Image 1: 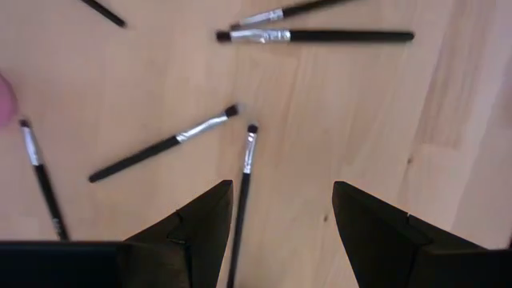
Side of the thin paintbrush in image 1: left.
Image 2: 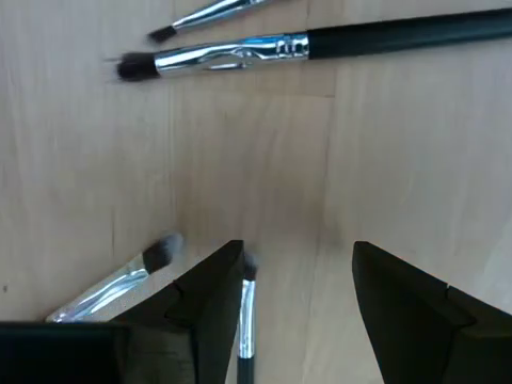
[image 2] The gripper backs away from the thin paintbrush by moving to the left.
